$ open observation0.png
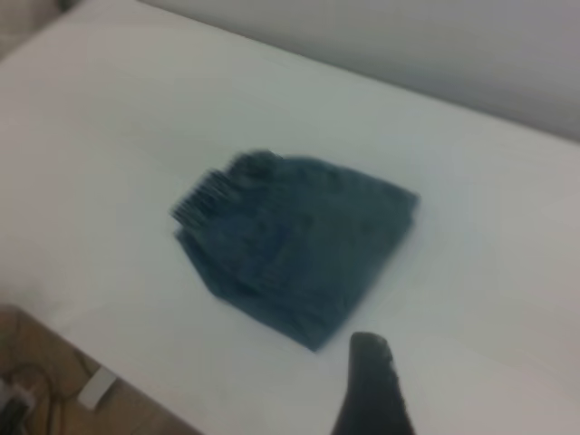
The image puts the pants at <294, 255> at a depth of 669 millimeters.
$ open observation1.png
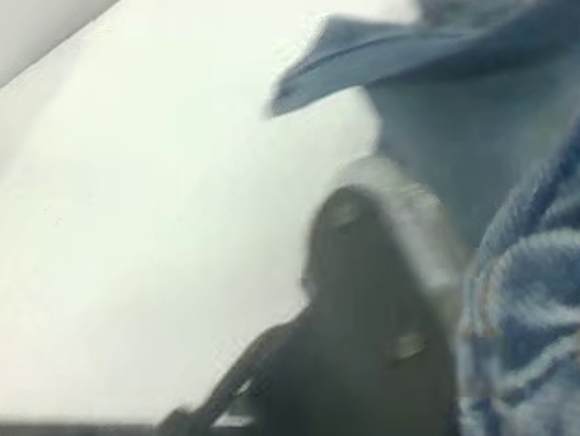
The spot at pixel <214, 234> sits 626 millimeters from the camera.
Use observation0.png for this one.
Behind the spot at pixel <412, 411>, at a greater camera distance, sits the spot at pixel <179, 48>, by 351 millimeters.
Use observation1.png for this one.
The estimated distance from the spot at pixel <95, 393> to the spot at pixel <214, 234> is 170 millimeters.
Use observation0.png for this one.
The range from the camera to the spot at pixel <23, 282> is 695 millimeters.
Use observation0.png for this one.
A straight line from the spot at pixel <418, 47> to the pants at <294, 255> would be 367 millimeters long.
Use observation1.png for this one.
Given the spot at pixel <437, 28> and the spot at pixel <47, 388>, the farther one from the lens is the spot at pixel <47, 388>.
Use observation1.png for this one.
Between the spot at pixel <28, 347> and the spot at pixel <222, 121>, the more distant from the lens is the spot at pixel <28, 347>.
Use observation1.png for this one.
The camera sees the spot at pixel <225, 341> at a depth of 603 millimeters.
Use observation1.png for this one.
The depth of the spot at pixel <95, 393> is 727 millimeters.
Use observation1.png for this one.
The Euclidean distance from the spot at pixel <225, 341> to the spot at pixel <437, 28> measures 210 millimeters.
